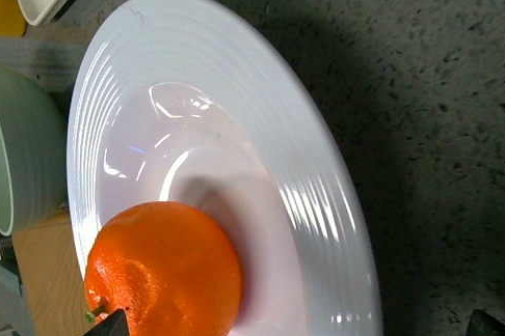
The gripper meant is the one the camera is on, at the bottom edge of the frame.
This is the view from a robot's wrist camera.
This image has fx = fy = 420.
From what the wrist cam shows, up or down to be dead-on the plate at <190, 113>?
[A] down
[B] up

[B]

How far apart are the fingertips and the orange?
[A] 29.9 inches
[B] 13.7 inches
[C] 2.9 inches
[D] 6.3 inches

[C]

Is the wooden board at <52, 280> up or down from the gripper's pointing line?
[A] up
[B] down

[B]

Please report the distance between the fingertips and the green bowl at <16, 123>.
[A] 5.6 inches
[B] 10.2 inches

[B]

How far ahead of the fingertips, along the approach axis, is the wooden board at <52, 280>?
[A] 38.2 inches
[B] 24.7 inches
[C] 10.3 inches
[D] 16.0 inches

[C]

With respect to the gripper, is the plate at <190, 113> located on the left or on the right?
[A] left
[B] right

[A]

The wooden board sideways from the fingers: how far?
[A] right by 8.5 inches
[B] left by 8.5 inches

[B]

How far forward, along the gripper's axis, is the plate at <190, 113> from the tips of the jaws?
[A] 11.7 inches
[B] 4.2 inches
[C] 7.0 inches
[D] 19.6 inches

[B]

